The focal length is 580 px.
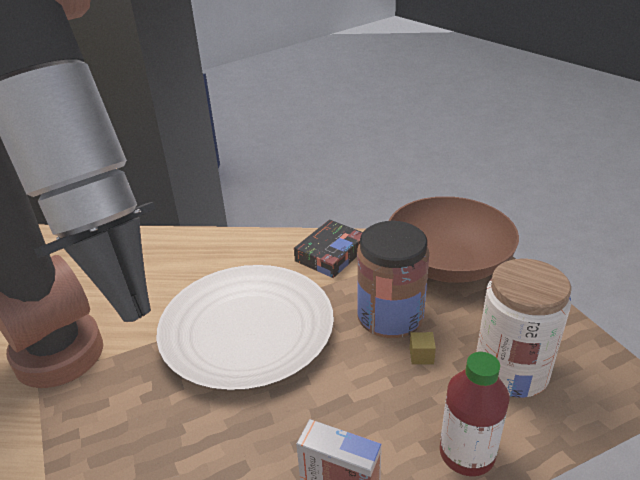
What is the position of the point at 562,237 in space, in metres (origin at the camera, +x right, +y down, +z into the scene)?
(1.033, -0.011, 2.478)

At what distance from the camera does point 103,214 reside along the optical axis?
364mm

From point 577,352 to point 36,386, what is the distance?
2.178 feet

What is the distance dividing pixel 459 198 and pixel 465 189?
1976mm

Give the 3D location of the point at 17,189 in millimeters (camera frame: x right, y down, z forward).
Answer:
(-309, -52, 594)

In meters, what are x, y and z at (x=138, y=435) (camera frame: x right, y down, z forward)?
(-0.202, 0.218, 0.649)

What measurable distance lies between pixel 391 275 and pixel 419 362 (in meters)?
0.119

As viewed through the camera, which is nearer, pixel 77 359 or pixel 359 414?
pixel 359 414

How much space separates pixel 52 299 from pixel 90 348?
87mm

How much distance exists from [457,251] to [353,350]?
0.257m

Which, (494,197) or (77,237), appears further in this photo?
(494,197)

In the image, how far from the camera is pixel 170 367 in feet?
2.295

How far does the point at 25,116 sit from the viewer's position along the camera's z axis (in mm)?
341

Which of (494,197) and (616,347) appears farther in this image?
(494,197)

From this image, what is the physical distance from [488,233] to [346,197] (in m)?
1.927

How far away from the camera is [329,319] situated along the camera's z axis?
75.7cm

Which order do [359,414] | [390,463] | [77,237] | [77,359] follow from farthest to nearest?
[77,359] → [359,414] → [390,463] → [77,237]

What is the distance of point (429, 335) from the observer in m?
0.717

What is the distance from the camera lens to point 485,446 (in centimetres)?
56.4

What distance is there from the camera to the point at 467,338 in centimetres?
74.8

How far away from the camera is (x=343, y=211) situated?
2709 millimetres

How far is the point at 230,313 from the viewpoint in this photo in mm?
798

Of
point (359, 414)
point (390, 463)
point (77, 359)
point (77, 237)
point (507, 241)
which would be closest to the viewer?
point (77, 237)
